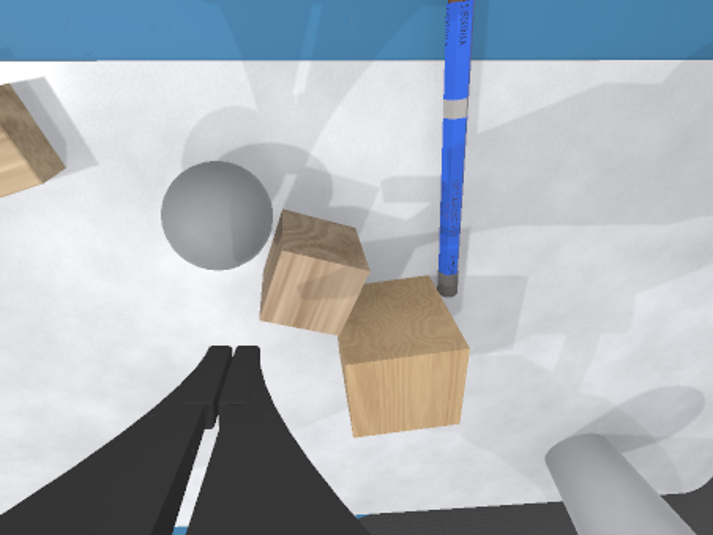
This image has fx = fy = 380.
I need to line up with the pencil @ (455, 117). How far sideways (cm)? 8.3 cm to the right
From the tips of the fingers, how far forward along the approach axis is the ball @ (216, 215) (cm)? 1.6 cm
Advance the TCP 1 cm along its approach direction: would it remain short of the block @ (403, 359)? Yes
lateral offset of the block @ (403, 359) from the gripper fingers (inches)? 2.5 in to the right
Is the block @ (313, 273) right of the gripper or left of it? Right
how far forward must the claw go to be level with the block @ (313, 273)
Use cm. 2.9 cm
